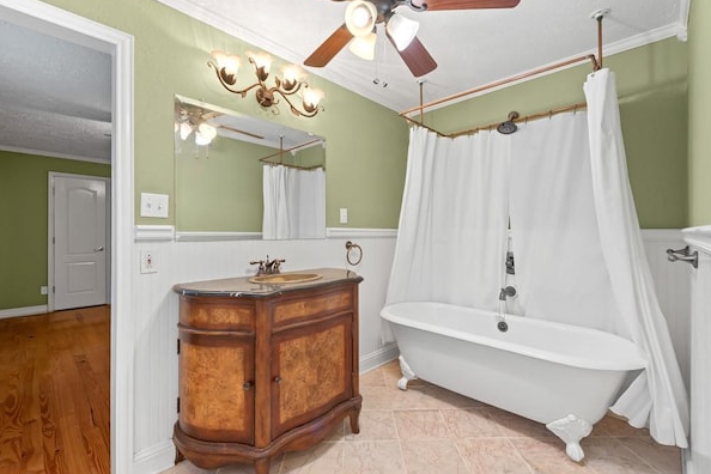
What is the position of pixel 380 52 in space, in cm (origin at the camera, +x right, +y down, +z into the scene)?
(17, -127, 223)

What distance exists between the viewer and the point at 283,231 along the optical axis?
2.24m

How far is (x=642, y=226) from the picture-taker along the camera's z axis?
2110mm

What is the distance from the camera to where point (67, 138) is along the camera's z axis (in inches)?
164

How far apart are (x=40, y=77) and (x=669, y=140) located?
4.50 m

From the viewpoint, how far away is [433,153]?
2868 millimetres

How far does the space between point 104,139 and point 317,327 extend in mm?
4306

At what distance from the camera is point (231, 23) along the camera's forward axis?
1923 millimetres

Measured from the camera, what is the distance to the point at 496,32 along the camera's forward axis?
2.02m

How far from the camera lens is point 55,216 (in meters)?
4.87

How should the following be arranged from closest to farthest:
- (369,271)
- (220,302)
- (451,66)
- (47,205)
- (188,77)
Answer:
(220,302), (188,77), (451,66), (369,271), (47,205)

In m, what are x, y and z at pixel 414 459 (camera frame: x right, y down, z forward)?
(0.32, 1.17, 1.74)

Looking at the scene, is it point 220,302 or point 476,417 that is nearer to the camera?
point 220,302

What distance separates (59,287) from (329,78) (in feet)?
17.1

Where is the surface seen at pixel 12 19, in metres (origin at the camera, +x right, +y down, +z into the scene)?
(-1.40, -0.89, 1.35)

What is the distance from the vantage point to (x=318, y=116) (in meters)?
2.47

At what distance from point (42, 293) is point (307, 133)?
16.6ft

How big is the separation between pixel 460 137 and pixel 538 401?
2.05 metres

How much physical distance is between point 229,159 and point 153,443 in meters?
1.56

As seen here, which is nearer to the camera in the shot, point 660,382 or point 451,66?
point 660,382

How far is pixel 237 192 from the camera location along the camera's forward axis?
2032 mm

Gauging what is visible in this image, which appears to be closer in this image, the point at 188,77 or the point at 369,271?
the point at 188,77

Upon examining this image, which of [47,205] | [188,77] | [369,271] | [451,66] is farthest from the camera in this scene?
[47,205]
